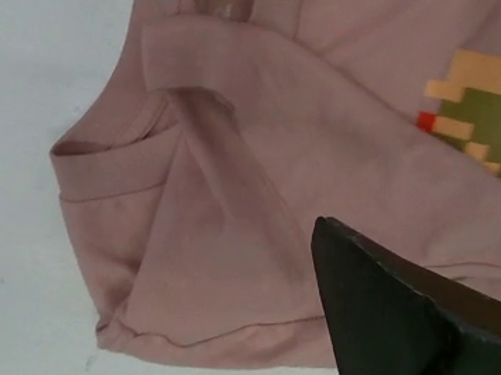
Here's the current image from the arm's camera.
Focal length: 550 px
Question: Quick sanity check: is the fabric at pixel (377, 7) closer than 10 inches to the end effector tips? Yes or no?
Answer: yes

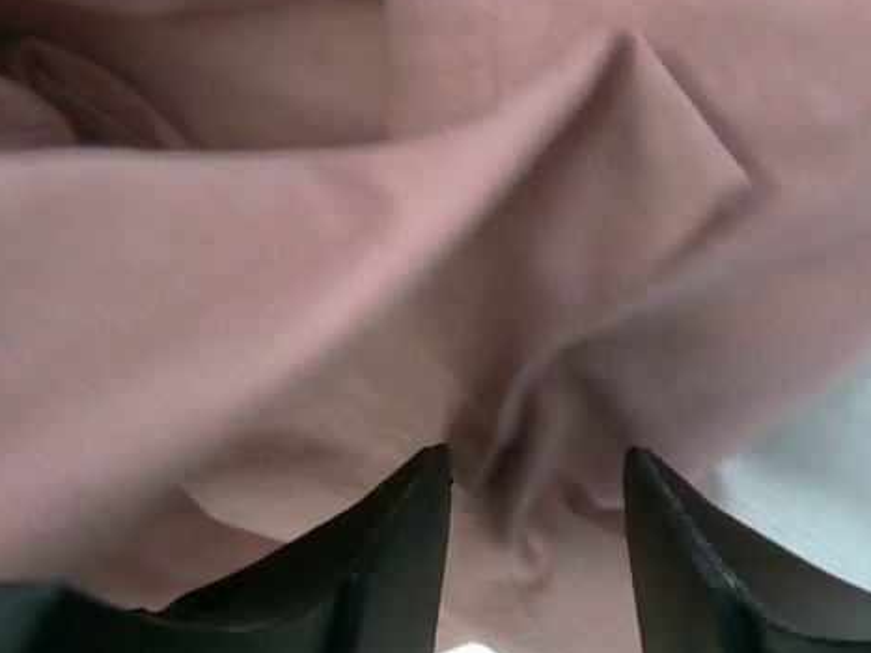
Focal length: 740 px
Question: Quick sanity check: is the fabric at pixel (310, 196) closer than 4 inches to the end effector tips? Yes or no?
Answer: yes

